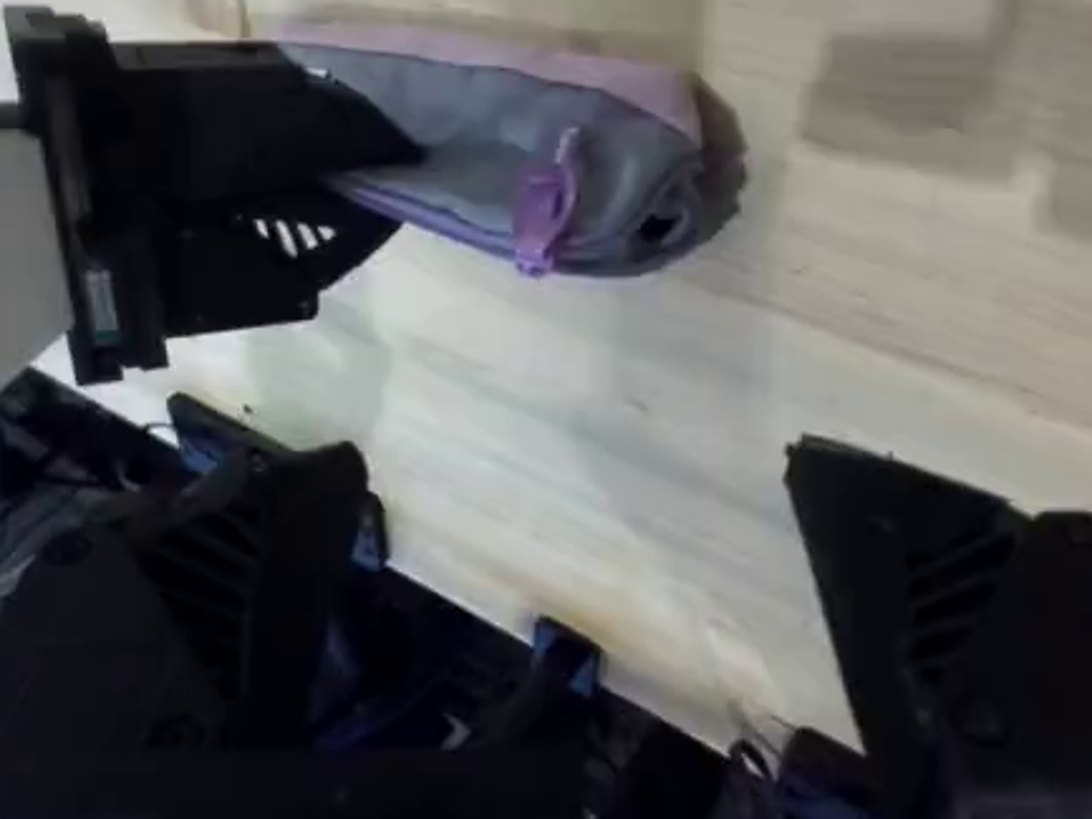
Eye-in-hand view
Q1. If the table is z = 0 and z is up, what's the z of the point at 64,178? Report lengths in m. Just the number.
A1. 0.183

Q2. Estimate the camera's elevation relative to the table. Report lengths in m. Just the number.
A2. 0.312

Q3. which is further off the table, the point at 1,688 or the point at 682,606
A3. point at 1,688

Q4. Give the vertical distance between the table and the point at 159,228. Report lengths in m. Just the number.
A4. 0.163

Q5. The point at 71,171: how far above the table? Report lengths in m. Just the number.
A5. 0.181

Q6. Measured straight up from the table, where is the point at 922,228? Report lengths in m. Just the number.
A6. 0.000

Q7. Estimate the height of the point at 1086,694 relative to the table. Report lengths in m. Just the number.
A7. 0.240

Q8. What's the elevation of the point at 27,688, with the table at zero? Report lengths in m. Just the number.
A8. 0.294

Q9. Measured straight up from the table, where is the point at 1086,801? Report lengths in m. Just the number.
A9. 0.253

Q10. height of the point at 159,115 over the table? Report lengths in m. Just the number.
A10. 0.152

